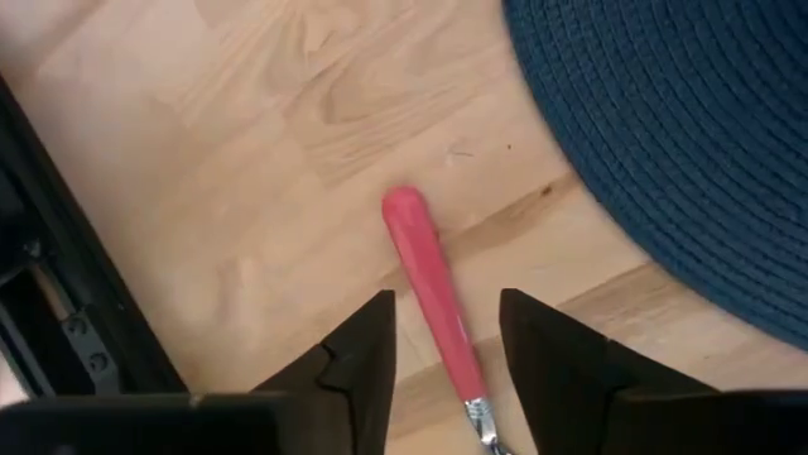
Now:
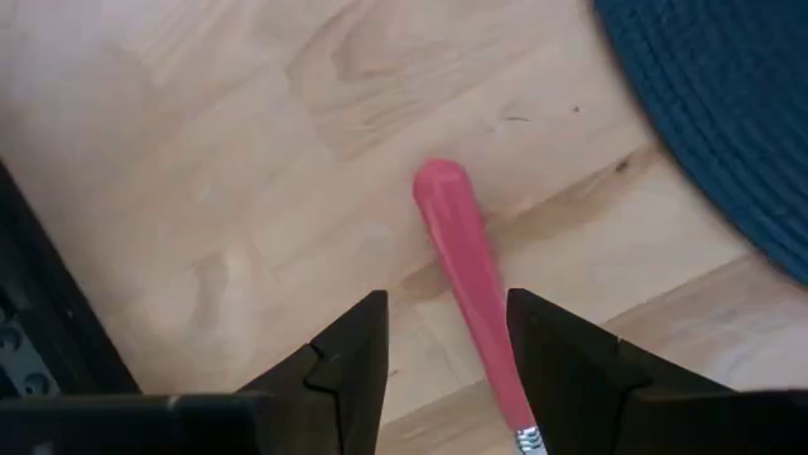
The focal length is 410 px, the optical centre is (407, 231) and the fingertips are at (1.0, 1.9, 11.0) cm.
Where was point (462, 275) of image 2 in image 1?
[424, 278]
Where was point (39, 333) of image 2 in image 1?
[100, 323]
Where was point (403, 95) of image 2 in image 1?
[374, 134]
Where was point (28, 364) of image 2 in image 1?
[92, 346]
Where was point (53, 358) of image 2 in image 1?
[111, 343]
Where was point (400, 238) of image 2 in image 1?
[373, 247]
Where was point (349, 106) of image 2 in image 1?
[331, 143]
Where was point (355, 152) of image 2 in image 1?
[337, 179]
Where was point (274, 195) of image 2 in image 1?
[275, 213]
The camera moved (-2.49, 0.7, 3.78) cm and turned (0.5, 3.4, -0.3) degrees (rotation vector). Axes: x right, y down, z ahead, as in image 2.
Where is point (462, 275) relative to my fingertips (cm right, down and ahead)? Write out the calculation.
Same point in image 1: (424, 278)
Lens distortion: small
With the camera's turn undone = (424, 278) rotated by (-0.5, -3.4, 0.3) degrees = (399, 282)
Shift in x = 399 - 462 = -63 px
Pixels from centre = 399 - 407 = -8 px
Depth = (focal length * move right - pixels from centre * move ahead) / shift = (410 * (-2.49) - (-8) * 3.78) / (-63) = (-1020.9 - (-30.24)) / (-63) = -990.66 / (-63) = 15.7 cm
Right of the camera = (x - centre x) * depth / focal length = (462 - 407) * 15.7 / 410 = 2.1 cm
Down from the camera = (y - centre y) * depth / focal length = (275 - 231) * 15.7 / 410 = 1.7 cm
Offset = (right, down, depth) - fingertips = (2.1, 1.7, 15.7) - (1.0, 1.9, 11.0) = (1.1, -0.2, 4.7) cm
Between the fingers? no
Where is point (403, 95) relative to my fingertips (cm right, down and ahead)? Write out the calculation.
Same point in image 1: (374, 134)
Lens distortion: small
With the camera's turn undone = (374, 134) rotated by (-0.5, -3.4, 0.3) degrees = (350, 137)
Shift in x = 350 - 403 = -53 px
Pixels from centre = 350 - 407 = -57 px
Depth = (focal length * move right - pixels from centre * move ahead) / shift = (410 * (-2.49) - (-57) * 3.78) / (-53) = (-1020.9 - (-215.46)) / (-53) = -805.44 / (-53) = 15.2 cm
Right of the camera = (x - centre x) * depth / focal length = (403 - 407) * 15.2 / 410 = -0.1 cm
Down from the camera = (y - centre y) * depth / focal length = (95 - 231) * 15.2 / 410 = -5.0 cm
Offset = (right, down, depth) - fingertips = (-0.1, -5.0, 15.2) - (1.0, 1.9, 11.0) = (-1.1, -6.9, 4.2) cm
Between the fingers? no
